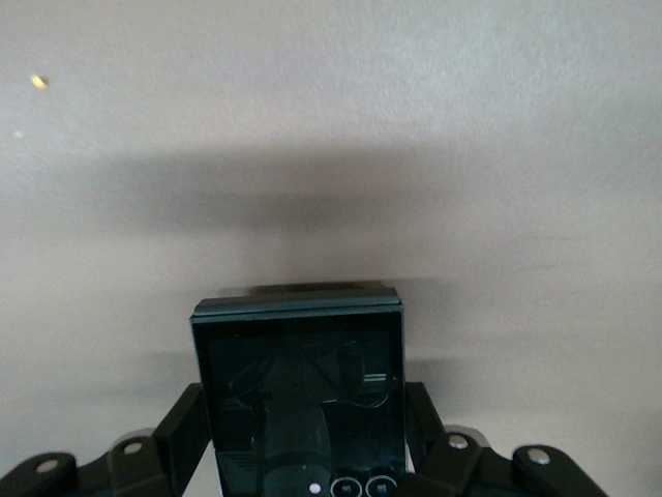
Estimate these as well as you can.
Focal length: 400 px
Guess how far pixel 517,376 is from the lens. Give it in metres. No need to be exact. About 0.16 m
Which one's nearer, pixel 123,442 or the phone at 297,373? Pixel 123,442
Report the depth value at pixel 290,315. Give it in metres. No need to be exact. About 0.13 m
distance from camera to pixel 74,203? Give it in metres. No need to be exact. About 0.15 m
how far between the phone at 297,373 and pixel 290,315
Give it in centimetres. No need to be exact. About 2 cm
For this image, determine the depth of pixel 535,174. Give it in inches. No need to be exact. About 5 in
